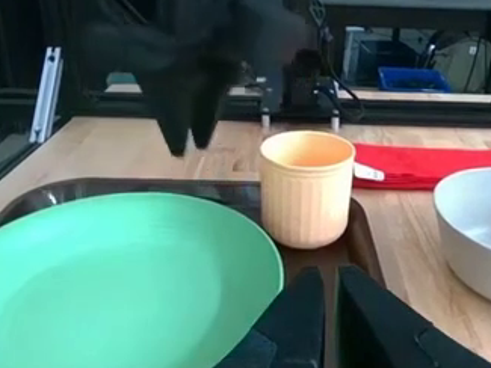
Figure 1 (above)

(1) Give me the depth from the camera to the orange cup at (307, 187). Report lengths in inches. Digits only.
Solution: 16.3
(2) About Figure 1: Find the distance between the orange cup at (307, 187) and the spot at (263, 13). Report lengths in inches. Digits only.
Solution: 5.8
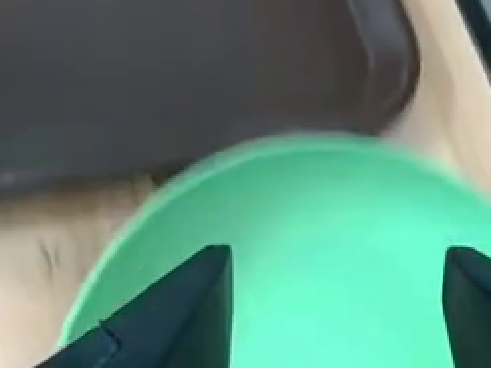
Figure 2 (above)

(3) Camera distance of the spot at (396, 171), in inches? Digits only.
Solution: 12.1
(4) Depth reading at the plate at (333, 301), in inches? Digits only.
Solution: 12.0
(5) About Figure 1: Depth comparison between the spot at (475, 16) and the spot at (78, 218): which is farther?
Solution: spot at (475, 16)
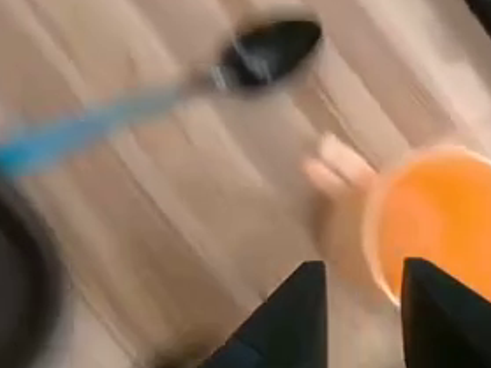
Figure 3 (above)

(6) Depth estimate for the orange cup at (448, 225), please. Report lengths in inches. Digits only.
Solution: 11.3
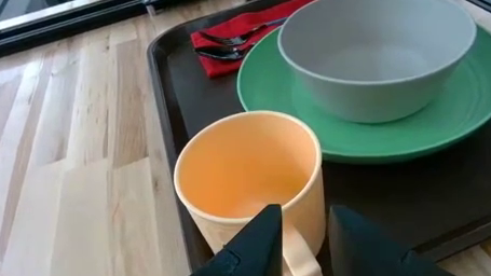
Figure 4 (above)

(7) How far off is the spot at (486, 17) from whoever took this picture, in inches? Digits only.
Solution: 16.8
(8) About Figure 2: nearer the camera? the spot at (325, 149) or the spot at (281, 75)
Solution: spot at (325, 149)
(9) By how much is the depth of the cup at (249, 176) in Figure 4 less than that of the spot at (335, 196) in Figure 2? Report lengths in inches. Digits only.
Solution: 1.8
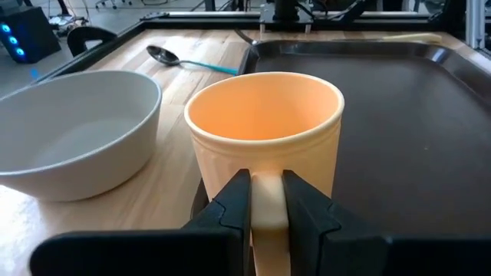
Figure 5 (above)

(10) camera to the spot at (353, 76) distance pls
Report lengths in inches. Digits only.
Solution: 15.7
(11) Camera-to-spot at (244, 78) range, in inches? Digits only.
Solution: 6.8
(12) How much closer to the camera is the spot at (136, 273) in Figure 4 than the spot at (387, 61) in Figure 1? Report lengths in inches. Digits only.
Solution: 125.3
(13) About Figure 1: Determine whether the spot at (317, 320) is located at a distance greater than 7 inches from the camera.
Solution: no
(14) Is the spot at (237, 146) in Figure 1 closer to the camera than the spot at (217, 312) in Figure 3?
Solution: no
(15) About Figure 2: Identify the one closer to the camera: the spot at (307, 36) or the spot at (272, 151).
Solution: spot at (272, 151)
